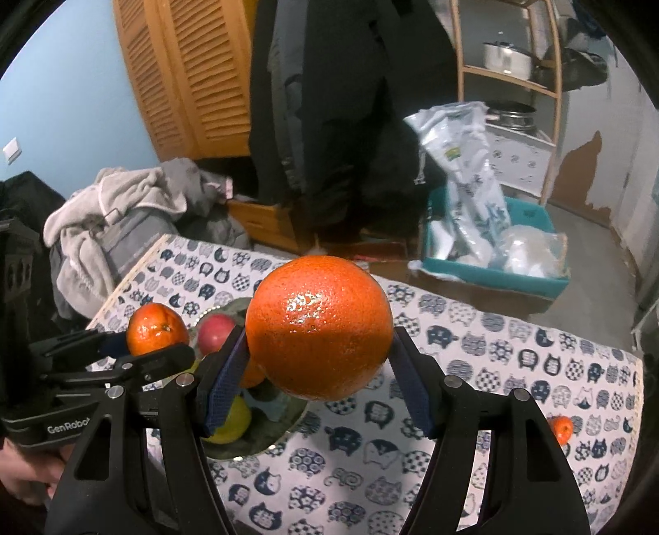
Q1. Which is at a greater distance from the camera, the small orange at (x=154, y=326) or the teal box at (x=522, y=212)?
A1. teal box

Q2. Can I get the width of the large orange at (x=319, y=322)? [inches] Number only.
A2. 2.4

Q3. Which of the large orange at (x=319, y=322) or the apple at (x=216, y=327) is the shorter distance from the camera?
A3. large orange

